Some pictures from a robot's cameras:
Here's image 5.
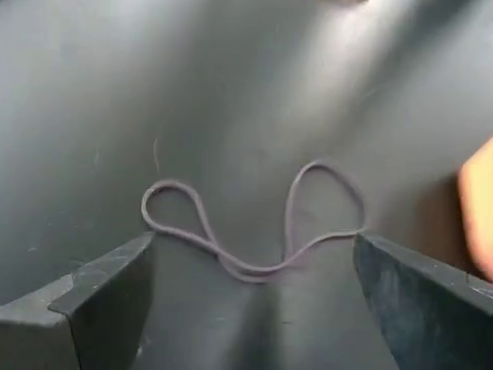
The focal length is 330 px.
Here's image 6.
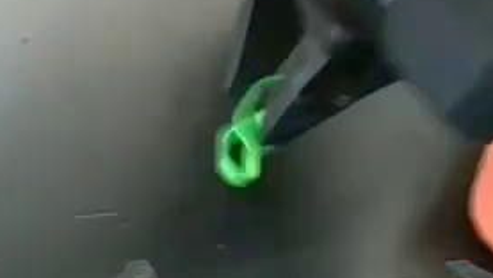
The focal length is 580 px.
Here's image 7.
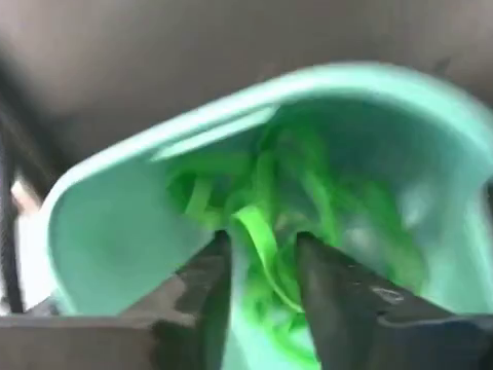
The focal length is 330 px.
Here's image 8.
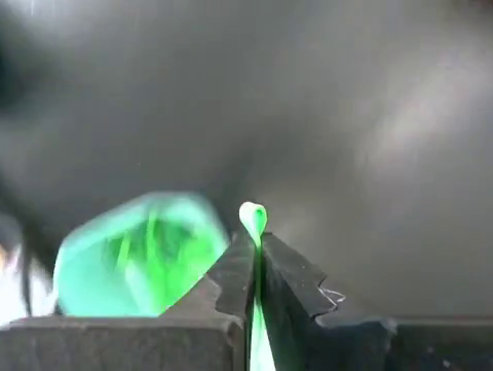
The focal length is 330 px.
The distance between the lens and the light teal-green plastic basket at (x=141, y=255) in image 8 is 23.3 cm.
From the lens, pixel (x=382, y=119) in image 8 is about 21.3 cm away.
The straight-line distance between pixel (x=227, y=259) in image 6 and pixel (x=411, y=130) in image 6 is 10.6 cm.
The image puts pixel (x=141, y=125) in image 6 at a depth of 24.7 cm.
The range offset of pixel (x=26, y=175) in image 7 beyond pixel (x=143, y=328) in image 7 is 10.4 cm.
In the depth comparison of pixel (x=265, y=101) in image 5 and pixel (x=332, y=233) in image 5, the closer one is pixel (x=332, y=233) in image 5.
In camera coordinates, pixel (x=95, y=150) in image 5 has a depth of 15.8 cm.
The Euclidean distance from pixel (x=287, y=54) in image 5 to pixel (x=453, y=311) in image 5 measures 20.1 cm.
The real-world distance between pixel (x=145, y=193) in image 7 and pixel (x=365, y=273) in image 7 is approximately 6.8 cm.
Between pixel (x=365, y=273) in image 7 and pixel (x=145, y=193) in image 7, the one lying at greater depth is pixel (x=145, y=193) in image 7.
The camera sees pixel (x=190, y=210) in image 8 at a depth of 22.5 cm.
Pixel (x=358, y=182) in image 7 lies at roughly 10.0 cm from the camera.
